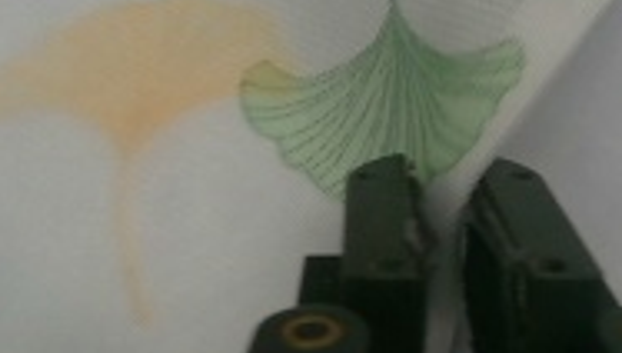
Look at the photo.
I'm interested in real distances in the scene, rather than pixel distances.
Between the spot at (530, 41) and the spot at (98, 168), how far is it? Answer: 77 millimeters
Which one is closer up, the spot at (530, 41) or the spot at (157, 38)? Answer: the spot at (530, 41)
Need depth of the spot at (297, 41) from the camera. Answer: 136 millimeters
